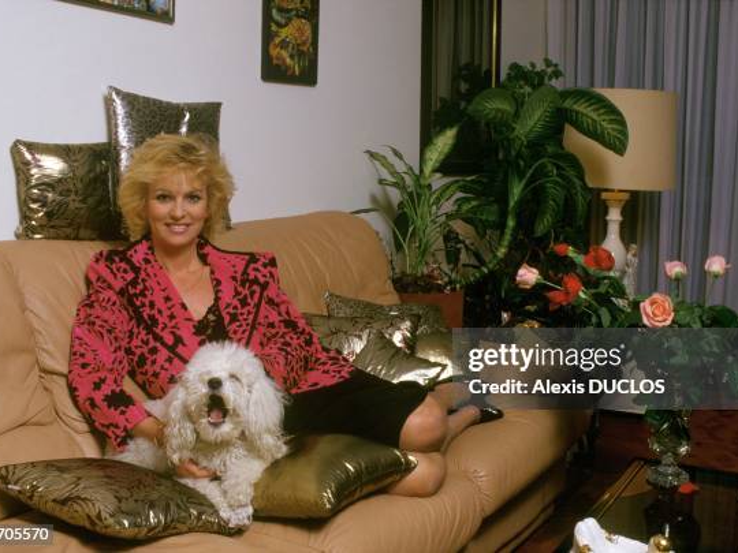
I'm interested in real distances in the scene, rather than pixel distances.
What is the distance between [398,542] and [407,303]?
118 cm

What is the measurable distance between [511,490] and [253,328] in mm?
820

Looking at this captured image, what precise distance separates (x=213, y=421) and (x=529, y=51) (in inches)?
136

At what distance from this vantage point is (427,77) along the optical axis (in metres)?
3.98

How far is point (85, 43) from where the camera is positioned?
2.25 meters

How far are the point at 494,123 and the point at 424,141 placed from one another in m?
0.55

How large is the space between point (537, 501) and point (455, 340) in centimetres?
57

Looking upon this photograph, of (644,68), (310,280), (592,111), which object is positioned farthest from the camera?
(644,68)

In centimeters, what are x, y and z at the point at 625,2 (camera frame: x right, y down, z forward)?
(128, -137, 427)

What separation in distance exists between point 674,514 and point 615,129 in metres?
1.83

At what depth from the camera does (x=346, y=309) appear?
2692 millimetres

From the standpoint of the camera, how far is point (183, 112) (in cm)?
243

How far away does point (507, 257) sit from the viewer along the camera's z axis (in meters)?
3.75

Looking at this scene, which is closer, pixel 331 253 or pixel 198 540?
pixel 198 540

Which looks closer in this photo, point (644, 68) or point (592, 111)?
point (592, 111)

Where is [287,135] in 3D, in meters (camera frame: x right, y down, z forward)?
(-0.29, -0.50, 3.07)

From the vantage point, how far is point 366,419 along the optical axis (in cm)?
209

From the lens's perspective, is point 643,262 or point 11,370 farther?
point 643,262

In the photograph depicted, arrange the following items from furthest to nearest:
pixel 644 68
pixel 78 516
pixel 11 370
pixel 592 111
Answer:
pixel 644 68
pixel 592 111
pixel 11 370
pixel 78 516

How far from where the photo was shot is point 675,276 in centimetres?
205

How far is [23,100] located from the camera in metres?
2.10

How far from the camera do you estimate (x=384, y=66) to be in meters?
3.59

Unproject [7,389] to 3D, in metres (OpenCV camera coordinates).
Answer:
(-0.75, 0.24, 1.79)
